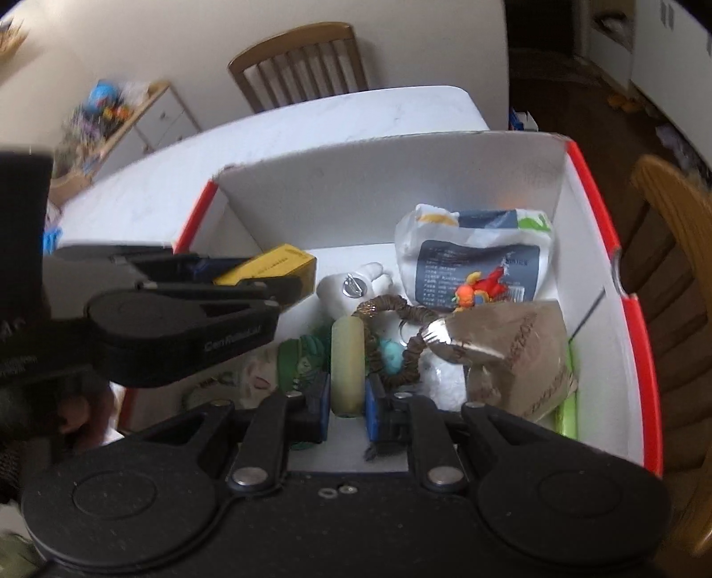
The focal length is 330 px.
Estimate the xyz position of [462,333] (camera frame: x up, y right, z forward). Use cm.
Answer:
(-1.5, 5.6, 15.8)

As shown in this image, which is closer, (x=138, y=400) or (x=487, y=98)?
(x=138, y=400)

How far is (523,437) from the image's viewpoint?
72mm

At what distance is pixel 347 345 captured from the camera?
0.486 ft

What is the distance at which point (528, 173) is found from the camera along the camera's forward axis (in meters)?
0.198

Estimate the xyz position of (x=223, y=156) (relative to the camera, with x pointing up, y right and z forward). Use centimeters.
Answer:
(24.7, -21.1, 48.5)

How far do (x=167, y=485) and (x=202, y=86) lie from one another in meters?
1.459

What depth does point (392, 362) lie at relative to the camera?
0.223 metres

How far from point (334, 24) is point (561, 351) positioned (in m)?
1.104

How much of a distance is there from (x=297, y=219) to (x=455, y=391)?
19.4 centimetres

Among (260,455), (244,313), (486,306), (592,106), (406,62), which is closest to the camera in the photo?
(260,455)

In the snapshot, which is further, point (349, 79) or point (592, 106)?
point (592, 106)

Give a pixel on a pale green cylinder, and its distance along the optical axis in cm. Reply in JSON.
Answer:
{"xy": [347, 365], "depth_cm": 14.3}

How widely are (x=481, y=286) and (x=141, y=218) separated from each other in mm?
549

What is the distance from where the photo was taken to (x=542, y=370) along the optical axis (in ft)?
0.484

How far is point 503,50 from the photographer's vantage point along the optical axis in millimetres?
825

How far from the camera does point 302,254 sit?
9.09 inches

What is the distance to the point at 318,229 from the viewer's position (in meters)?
0.293
